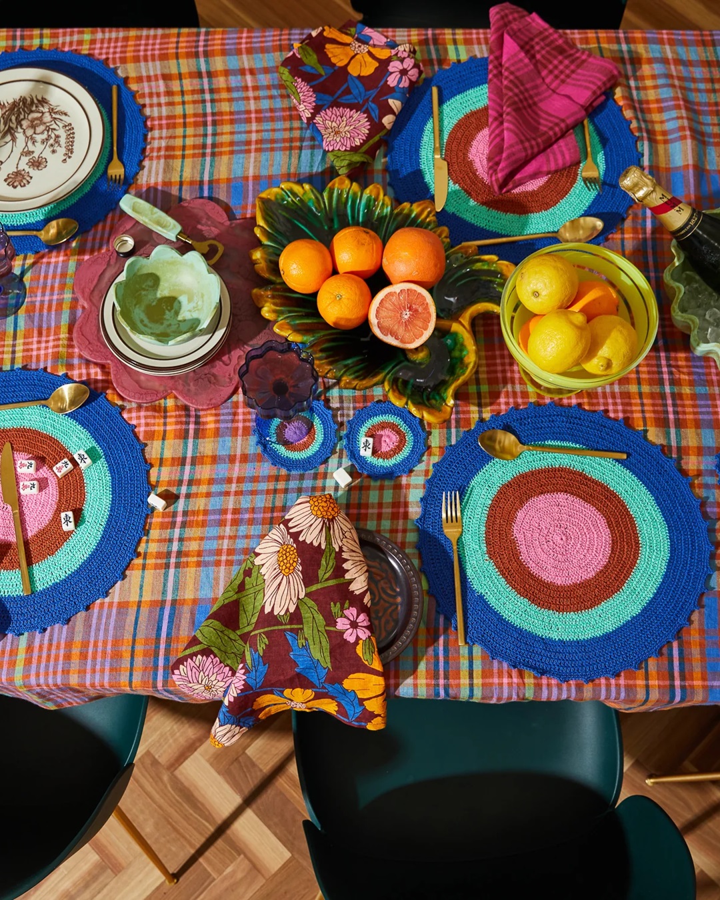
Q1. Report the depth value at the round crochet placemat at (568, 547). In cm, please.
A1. ~111.5 cm

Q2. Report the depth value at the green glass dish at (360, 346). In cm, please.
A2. ~113.6 cm

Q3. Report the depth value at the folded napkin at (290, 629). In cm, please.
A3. ~106.9 cm

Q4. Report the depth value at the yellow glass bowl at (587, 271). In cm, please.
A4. ~113.6 cm

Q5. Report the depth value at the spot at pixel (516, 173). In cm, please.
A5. ~121.3 cm

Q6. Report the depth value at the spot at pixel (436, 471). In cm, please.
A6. ~115.0 cm

